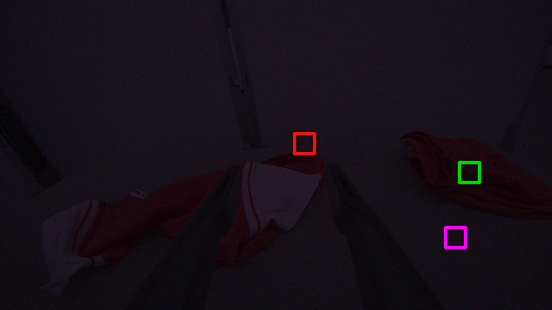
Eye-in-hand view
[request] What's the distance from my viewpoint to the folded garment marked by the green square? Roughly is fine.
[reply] 10 inches
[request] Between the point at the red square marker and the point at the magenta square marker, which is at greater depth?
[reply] the point at the red square marker
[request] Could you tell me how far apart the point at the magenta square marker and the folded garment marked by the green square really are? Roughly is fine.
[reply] 3 inches
